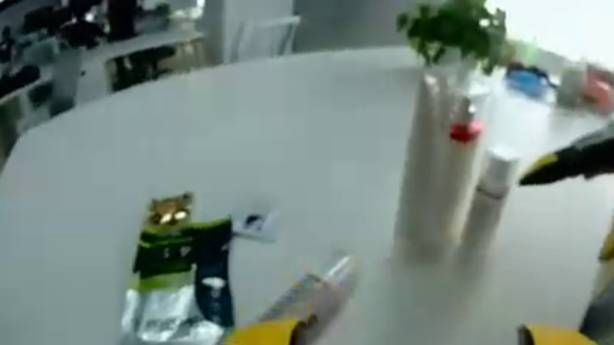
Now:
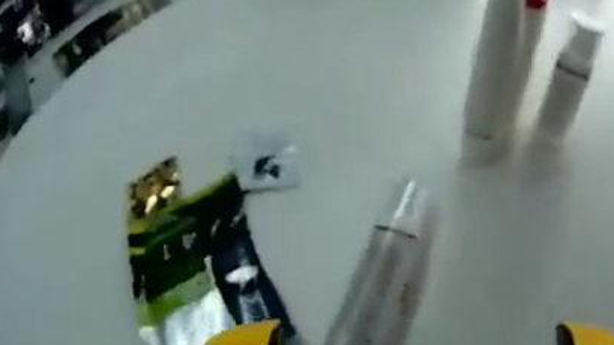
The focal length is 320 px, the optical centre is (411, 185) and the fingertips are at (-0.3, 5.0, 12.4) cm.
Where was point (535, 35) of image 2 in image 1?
[460, 162]
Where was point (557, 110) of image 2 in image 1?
[478, 225]
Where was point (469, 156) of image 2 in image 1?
[397, 252]
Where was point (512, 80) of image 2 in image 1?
[435, 197]
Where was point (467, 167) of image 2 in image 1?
[396, 260]
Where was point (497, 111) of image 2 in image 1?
[420, 220]
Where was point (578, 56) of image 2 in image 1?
[492, 180]
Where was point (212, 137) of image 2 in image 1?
[223, 189]
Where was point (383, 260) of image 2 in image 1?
[307, 299]
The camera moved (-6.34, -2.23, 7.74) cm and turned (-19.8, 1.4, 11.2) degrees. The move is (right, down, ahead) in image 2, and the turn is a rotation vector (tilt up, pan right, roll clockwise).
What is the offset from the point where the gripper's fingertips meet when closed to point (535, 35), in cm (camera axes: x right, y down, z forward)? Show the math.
Same point in image 1: (460, 162)
Lens distortion: too large to triangulate
Estimated depth ~ 20.1 cm
Right of the camera ~ 9.0 cm
Down from the camera ~ -10.9 cm
Offset = (right, down, depth) - fingertips = (9.0, -10.9, 20.1) - (-0.3, 5.0, 12.4) = (9.3, -15.9, 7.7) cm
Would the fingertips close on that exact spot? no
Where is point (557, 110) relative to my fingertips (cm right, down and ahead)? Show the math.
Same point in image 1: (478, 225)
Lens distortion: too large to triangulate
Estimated depth ~ 23.1 cm
Right of the camera ~ 11.7 cm
Down from the camera ~ -6.0 cm
Offset = (right, down, depth) - fingertips = (11.7, -6.0, 23.1) - (-0.3, 5.0, 12.4) = (12.0, -11.0, 10.7) cm
Would the fingertips close on that exact spot? no
